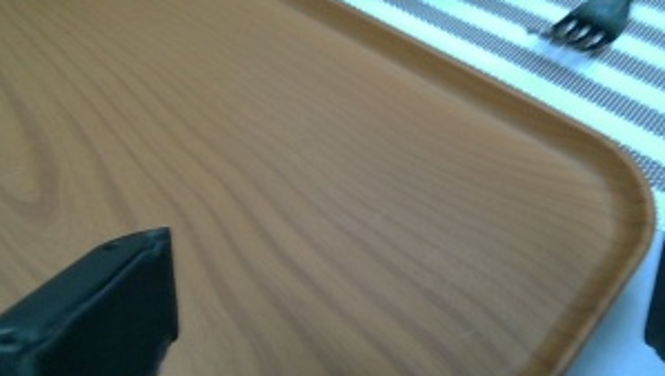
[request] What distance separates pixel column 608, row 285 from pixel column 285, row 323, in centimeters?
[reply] 9 centimeters
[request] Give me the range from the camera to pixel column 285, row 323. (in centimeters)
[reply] 14 centimeters
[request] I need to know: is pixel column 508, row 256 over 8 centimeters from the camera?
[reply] Yes
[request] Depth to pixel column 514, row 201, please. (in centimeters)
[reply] 16 centimeters
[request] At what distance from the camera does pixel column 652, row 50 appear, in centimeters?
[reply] 19 centimeters
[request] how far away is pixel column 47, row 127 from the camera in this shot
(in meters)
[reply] 0.21 meters
